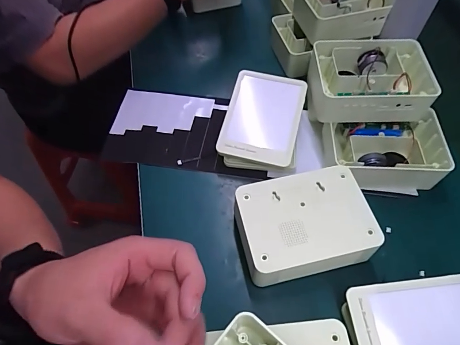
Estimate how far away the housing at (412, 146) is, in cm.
43.6
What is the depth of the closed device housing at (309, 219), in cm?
37.5
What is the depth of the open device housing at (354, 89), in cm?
44.3
